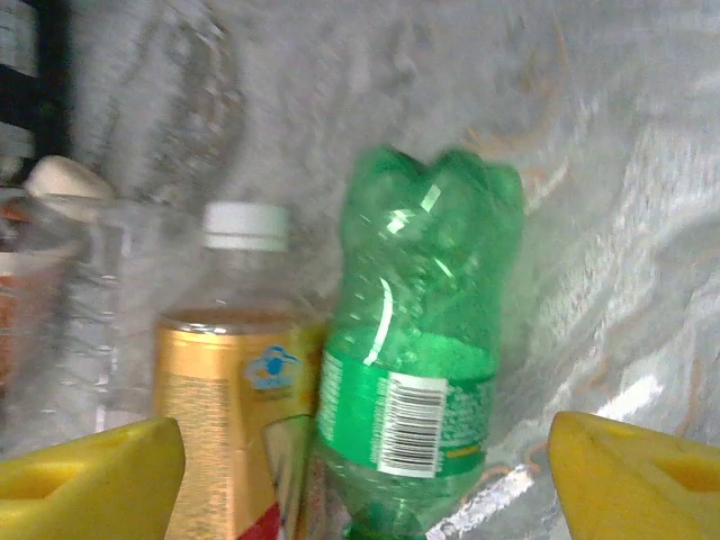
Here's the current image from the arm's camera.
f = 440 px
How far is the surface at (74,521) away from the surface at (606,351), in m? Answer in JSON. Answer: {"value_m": 0.175}
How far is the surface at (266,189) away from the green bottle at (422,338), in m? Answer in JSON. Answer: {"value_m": 0.111}
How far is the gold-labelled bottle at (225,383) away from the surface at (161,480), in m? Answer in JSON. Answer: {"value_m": 0.057}
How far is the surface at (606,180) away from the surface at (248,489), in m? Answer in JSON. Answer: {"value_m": 0.171}
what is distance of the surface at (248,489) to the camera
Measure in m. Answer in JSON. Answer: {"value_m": 0.143}
